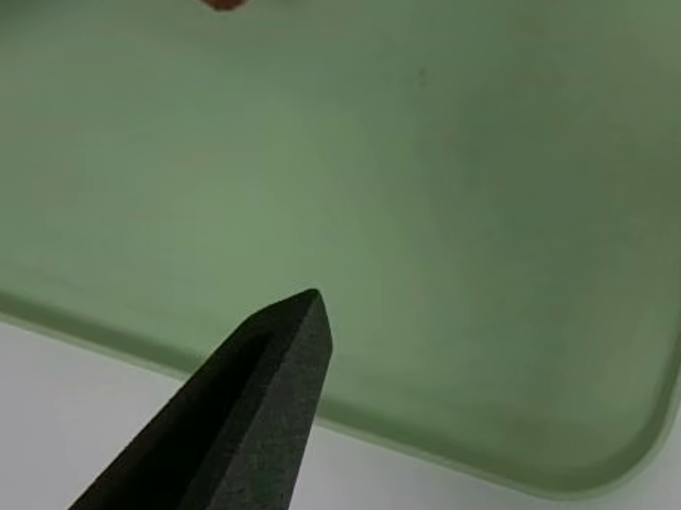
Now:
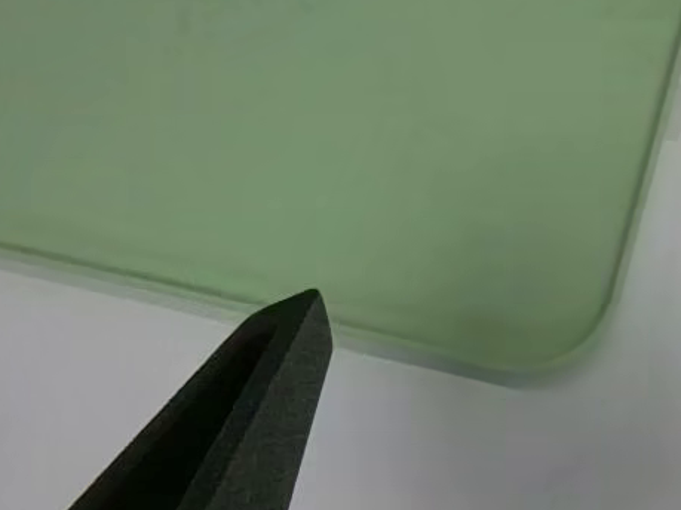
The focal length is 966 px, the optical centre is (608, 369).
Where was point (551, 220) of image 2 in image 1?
[596, 289]
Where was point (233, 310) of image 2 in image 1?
hidden
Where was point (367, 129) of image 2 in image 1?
[371, 147]
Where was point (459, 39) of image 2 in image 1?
[487, 23]
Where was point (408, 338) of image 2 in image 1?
[424, 427]
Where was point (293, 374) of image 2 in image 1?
on the gripper
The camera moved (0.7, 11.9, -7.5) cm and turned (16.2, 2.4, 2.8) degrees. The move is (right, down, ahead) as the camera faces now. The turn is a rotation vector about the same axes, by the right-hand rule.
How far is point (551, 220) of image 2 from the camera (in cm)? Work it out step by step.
Same point in image 1: (596, 289)
Lens distortion: small
With the camera's turn undone = (596, 289) rotated by (-16.2, -2.4, -2.8) degrees = (558, 567)
Disparity in y = 567 - 220 = 347 px
Pixels from centre = 567 - 369 = 198 px
Depth = (focal length * move down - pixels from centre * move ahead) / disparity = (966 * 11.9 - 198 * (-7.5)) / 347 = (11495.4 - (-1485)) / 347 = 12980.4 / 347 = 37.4 cm
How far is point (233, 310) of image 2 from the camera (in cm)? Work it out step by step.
Same point in image 1: hidden, so can't triangulate
Depth by eye ≈ 37.1 cm
